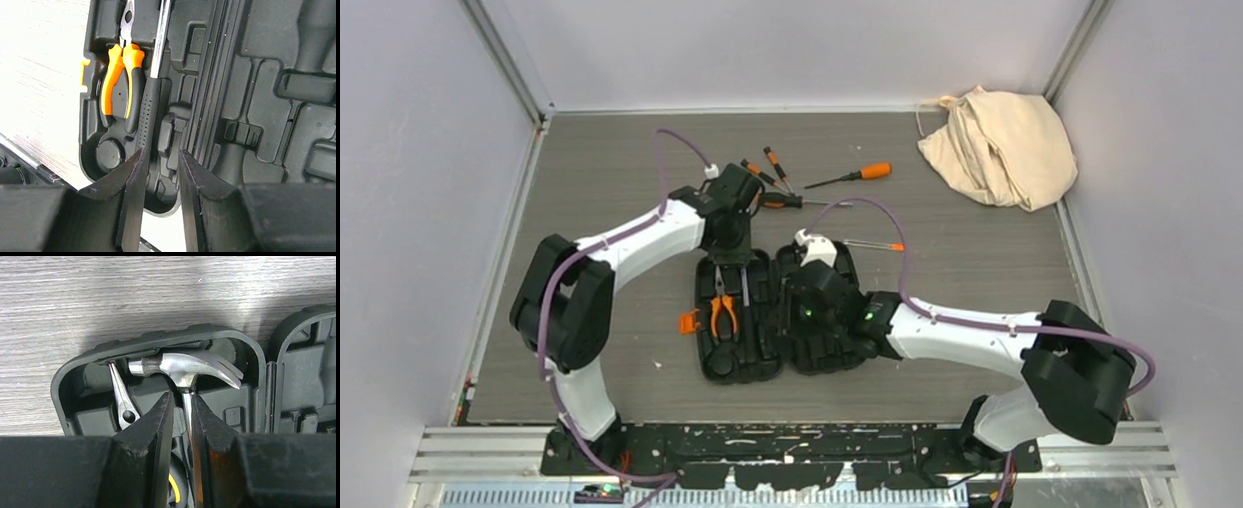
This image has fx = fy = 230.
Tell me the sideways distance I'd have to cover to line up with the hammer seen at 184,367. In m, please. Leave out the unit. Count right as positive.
0.003

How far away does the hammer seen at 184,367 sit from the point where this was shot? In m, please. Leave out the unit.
0.147

